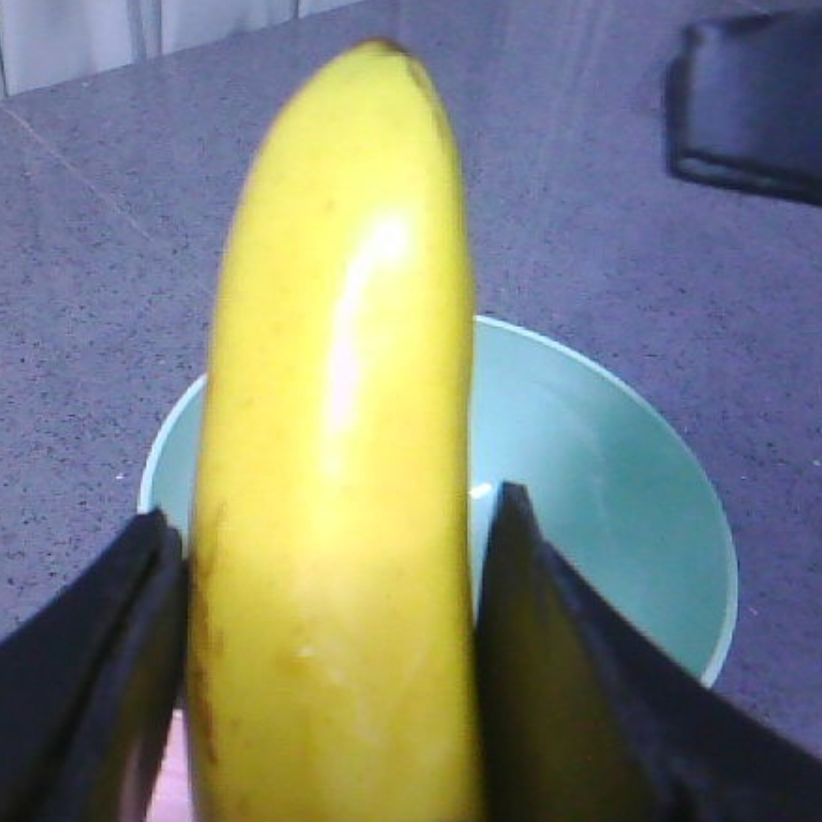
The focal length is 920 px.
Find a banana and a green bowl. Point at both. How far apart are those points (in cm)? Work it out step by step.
Banana: pixel (333, 693), depth: about 10.1 cm
Green bowl: pixel (624, 500), depth: about 35.4 cm
Offset in the image plane: about 10.7 cm
Depth offset = 35.4 - 10.1 = 25.3 cm
Straight-line distance = sqrt(offset in the image plane^2 + depth offset^2) = sqrt(10.7^2 + 25.3^2) = 27.5 cm
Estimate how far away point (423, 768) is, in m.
0.10
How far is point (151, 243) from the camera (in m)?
0.55
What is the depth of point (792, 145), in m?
0.16
